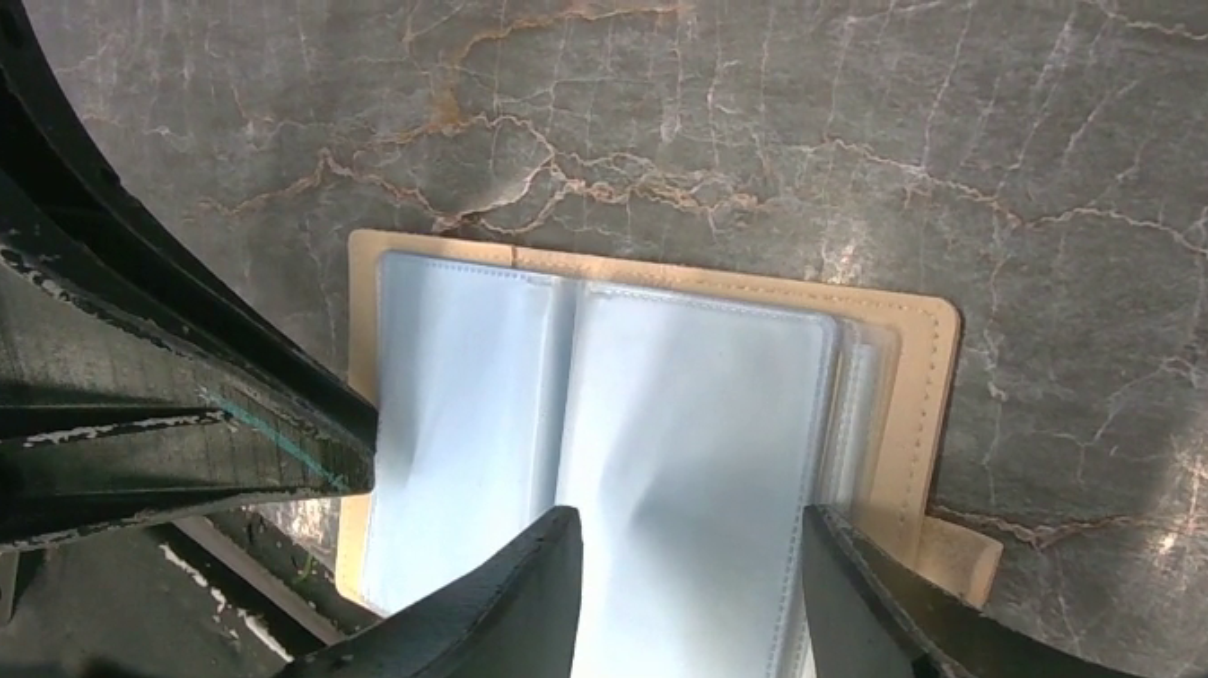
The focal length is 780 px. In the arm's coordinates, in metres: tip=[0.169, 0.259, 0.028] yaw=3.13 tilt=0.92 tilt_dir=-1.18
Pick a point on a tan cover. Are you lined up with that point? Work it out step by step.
Tan cover: pixel (952, 555)
Where the gripper would land if lowered straight down: (723, 511)
Gap right in the image ≈ 0.045 m
Gap up in the image ≈ -0.006 m
Image right, in the arm's axes = (cos(yaw), sin(yaw)) = (cos(3.13), sin(3.13)) = (-1.000, 0.012)
Image up, in the arm's axes = (-sin(yaw), cos(yaw)) = (-0.012, -1.000)
Move = gap right × image right + gap up × image up = 0.045 × (-1.000, 0.012) + (-0.006) × (-0.012, -1.000) = (-0.045, 0.007) m
Target = tip + move = (0.169, 0.259) + (-0.045, 0.007) = (0.124, 0.266) m
Distance to move = √((-0.045)² + 0.007²) = 0.046 m
Lined up (within 0.02 m)? 0.046 ≥ 0.02, so no
